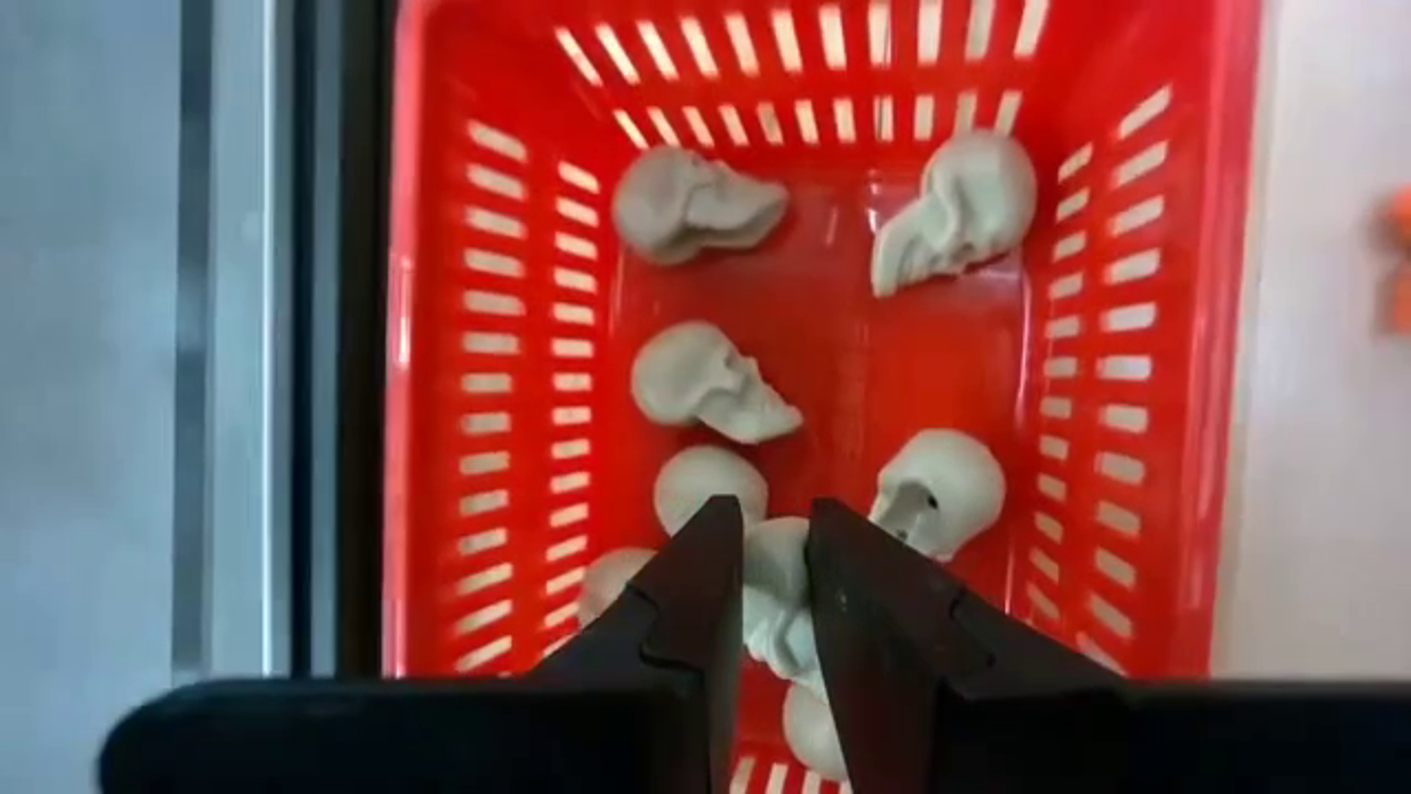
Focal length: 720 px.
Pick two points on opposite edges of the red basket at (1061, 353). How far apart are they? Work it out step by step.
Physical size: about 11.3 cm
Opposite edges: (391, 337), (1231, 337)
Apparent size = 1231 - 391 = 840 px
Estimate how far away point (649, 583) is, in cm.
7.6
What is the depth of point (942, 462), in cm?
12.1
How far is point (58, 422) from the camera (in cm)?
76.9
